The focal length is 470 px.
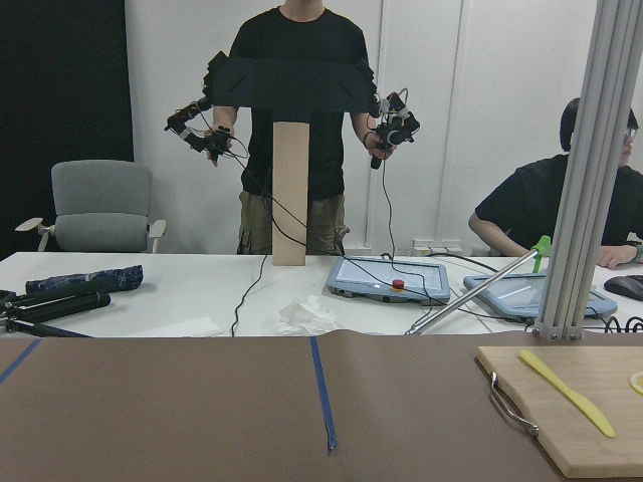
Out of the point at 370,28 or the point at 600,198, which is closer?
the point at 600,198

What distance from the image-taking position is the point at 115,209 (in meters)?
2.225

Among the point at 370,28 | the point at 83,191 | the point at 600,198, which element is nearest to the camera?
the point at 600,198

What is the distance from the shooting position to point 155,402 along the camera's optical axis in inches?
21.96

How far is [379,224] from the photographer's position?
273.2cm

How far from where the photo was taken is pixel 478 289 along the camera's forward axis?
107.9 cm

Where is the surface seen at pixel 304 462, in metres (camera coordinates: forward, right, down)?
(0.476, -0.017, 0.223)

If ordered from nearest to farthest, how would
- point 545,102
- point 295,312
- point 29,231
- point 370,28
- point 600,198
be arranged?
1. point 600,198
2. point 295,312
3. point 29,231
4. point 370,28
5. point 545,102

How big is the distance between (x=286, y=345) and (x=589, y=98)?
1.790 ft

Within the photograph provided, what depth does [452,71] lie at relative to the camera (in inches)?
98.99

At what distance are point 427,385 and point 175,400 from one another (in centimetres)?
32.0

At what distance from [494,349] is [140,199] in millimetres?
1952

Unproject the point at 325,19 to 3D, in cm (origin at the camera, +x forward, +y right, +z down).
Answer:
(156.0, 1.0, -74.9)

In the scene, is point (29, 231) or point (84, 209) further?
point (84, 209)

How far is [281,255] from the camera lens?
132.3 centimetres

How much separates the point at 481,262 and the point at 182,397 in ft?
3.565

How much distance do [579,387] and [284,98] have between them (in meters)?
0.918

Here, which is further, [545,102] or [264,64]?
[545,102]

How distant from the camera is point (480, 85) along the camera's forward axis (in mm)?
2557

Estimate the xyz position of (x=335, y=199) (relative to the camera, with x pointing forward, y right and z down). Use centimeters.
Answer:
(169.8, 4.7, -16.1)

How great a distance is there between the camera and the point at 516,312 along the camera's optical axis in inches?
40.42

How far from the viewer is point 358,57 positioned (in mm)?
1624

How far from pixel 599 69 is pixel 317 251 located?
3.845 feet
